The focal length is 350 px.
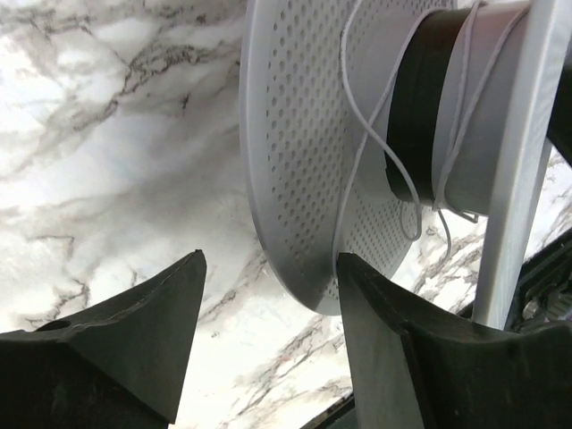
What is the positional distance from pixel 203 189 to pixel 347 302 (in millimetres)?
98

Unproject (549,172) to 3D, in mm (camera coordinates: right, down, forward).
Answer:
(256, -46, 339)

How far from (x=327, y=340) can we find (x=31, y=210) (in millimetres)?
218

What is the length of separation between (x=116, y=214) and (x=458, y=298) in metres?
0.322

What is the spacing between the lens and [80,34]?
5.40 inches

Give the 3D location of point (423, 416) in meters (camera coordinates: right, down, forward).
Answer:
(0.025, 0.037, 0.065)

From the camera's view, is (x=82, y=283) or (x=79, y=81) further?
(x=82, y=283)

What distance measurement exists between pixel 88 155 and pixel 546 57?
168mm

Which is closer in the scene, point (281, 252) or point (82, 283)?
point (281, 252)

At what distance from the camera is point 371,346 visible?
0.101 metres

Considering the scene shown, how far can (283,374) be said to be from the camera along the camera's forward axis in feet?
0.889

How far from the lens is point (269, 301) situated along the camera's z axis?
236mm

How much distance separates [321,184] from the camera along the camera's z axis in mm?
132

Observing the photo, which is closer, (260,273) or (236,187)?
(236,187)

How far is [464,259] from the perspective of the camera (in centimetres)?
32.9

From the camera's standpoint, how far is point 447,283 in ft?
1.083

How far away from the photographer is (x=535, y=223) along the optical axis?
365mm

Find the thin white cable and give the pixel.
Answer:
(464, 82)
